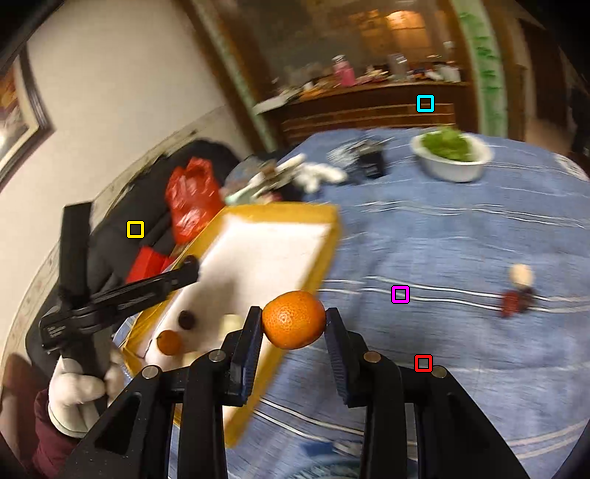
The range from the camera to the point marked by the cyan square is 28.9 inches.
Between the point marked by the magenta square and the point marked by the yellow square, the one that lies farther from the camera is the point marked by the yellow square.
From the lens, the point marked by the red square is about 6.2 inches away.
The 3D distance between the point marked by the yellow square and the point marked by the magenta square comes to 47.3 inches.
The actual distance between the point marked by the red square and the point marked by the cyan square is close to 43.3 inches.
